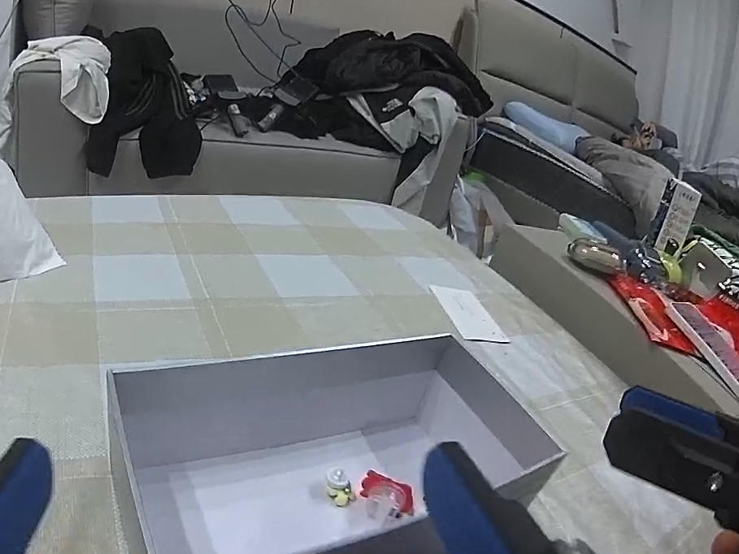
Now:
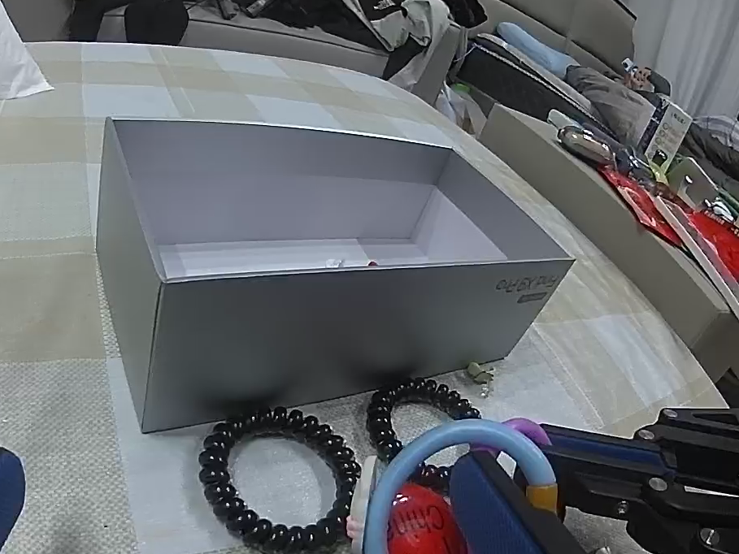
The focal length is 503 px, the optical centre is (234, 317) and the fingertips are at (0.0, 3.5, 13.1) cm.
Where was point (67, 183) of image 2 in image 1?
[81, 391]
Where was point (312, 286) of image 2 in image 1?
out of view
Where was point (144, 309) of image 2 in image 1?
out of view
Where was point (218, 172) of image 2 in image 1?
[220, 399]
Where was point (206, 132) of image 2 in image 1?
[207, 371]
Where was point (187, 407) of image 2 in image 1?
out of view
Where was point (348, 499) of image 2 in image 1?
out of view
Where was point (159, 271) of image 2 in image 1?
out of view
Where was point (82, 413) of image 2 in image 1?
out of view
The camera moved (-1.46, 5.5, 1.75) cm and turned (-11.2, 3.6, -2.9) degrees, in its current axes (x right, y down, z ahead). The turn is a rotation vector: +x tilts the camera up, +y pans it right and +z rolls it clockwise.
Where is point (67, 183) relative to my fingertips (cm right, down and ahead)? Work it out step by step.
In image 1: (81, 391)
Lens distortion: too large to triangulate
Depth ~ 25.4 cm
Right of the camera ~ -9.0 cm
Down from the camera ~ -7.3 cm
Offset = (right, down, depth) - fingertips = (-9.0, -7.3, 25.4) - (0.0, 3.5, 13.1) = (-9.0, -10.8, 12.3) cm
Between the fingers? no
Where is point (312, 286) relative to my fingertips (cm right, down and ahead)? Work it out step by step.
In image 1: out of view, so can't triangulate
Depth ~ 13.2 cm
Right of the camera = (x - centre x) * depth / focal length = (312 - 234) * 13.2 / 503 = 2.0 cm
Down from the camera = (y - centre y) * depth / focal length = (286 - 317) * 13.2 / 503 = -0.8 cm
Offset = (right, down, depth) - fingertips = (2.0, -0.8, 13.2) - (0.0, 3.5, 13.1) = (2.0, -4.3, 0.1) cm
Between the fingers? no
